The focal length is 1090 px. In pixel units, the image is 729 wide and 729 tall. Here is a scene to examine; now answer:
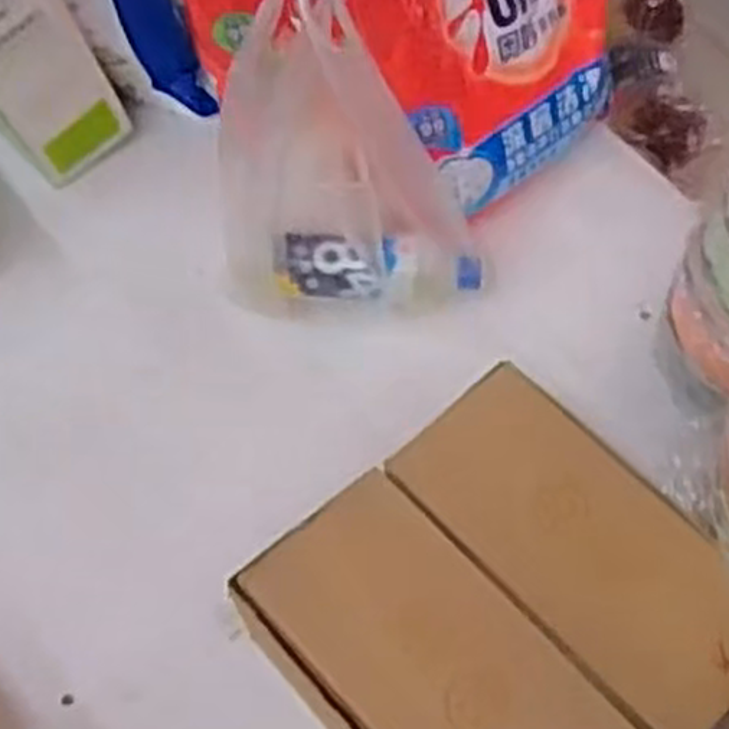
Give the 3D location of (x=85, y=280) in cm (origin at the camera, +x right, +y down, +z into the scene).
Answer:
(-24.5, -7.2, 99.8)

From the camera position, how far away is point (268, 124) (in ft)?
2.646

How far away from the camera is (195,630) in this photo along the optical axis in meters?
0.825

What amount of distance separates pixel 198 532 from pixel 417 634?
0.245 m

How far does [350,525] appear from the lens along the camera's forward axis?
716mm

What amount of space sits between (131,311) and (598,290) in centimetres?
42.7

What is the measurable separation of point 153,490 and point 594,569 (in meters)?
0.371

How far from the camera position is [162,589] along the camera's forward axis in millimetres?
843

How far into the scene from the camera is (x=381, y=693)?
0.664 metres

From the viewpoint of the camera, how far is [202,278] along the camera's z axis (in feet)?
3.209

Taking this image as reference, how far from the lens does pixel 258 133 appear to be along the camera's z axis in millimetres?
813

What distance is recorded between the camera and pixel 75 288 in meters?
0.993

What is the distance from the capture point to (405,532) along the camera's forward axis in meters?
0.711

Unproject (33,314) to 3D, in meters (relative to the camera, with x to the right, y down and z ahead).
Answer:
(-0.286, -0.041, 0.983)

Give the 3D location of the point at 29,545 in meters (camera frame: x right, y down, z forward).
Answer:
(-0.262, 0.144, 0.876)

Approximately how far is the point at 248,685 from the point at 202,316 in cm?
32.5
